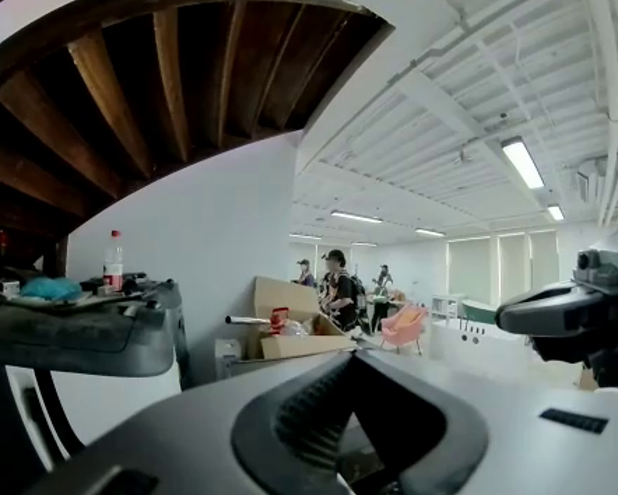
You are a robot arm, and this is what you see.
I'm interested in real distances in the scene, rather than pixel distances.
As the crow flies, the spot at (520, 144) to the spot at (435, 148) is 39in.
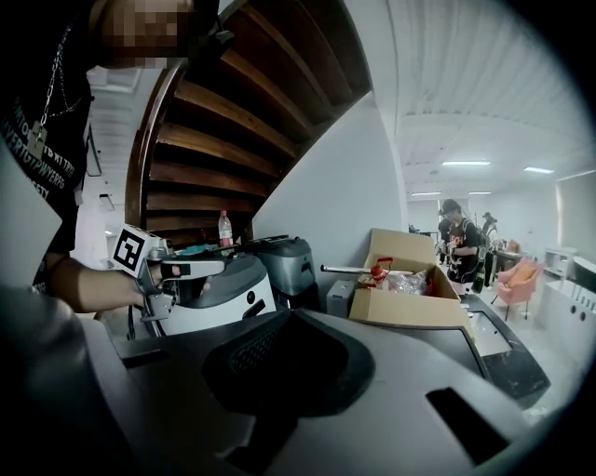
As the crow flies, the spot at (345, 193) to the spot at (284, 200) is 26in.
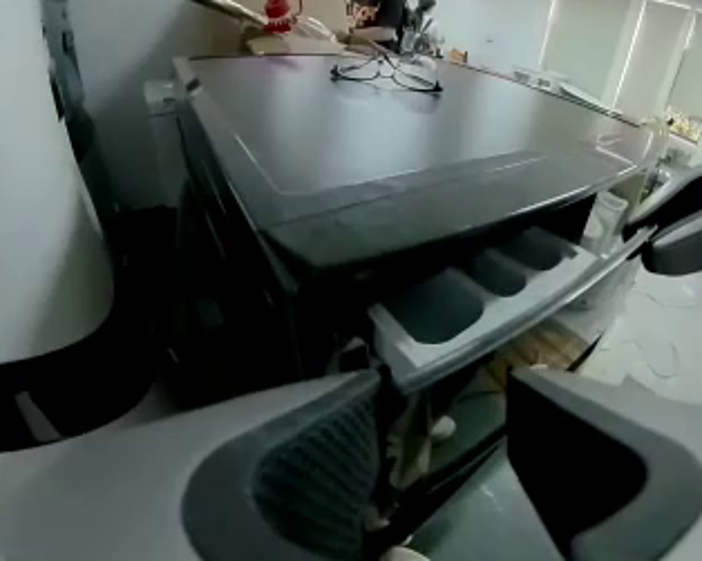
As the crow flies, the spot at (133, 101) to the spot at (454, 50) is 254in.
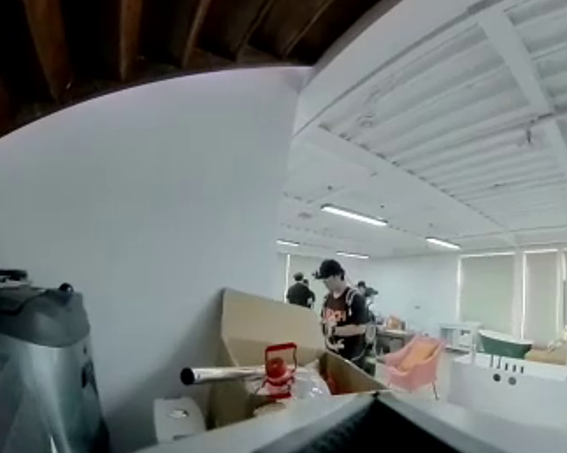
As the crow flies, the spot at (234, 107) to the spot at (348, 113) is 45in.
